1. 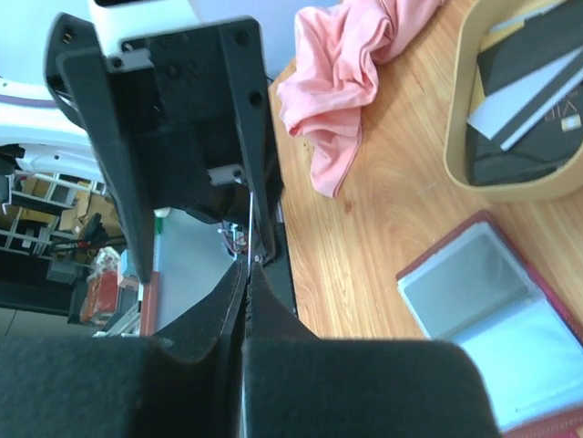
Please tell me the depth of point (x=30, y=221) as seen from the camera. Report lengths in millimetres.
4447 millimeters.

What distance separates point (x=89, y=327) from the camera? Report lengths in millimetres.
3592 millimeters.

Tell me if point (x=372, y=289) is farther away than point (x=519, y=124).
Yes.

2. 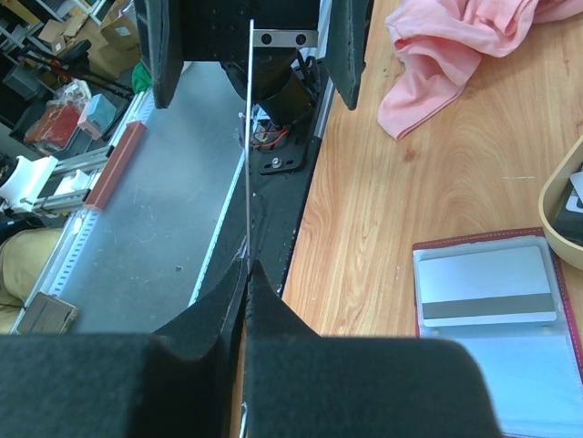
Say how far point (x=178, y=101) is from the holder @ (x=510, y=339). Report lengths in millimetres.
714 millimeters.

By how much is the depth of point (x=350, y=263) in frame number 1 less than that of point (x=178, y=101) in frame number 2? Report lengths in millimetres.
340 millimeters.

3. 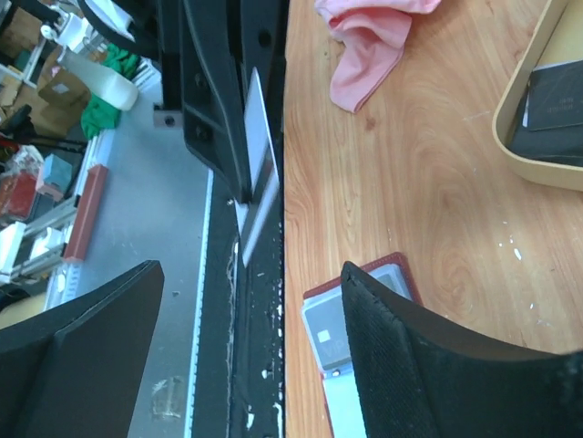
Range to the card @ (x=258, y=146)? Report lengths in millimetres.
174 millimeters.

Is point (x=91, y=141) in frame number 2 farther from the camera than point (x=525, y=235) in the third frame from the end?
Yes.

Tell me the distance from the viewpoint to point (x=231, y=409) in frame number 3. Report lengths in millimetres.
390 millimeters.

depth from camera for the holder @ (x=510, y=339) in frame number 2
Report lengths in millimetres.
280 millimeters.

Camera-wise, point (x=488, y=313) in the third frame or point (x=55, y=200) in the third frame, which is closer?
Point (x=488, y=313) in the third frame.

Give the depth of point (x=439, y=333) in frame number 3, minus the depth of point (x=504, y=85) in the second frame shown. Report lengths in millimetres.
-320 millimeters.

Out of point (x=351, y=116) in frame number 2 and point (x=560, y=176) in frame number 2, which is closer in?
Point (x=560, y=176) in frame number 2.

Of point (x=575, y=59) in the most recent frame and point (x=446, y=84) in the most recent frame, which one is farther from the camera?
Point (x=446, y=84) in the most recent frame.

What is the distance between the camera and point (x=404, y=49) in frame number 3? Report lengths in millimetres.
440 millimeters.

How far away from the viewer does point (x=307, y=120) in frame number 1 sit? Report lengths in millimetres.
470 millimeters.

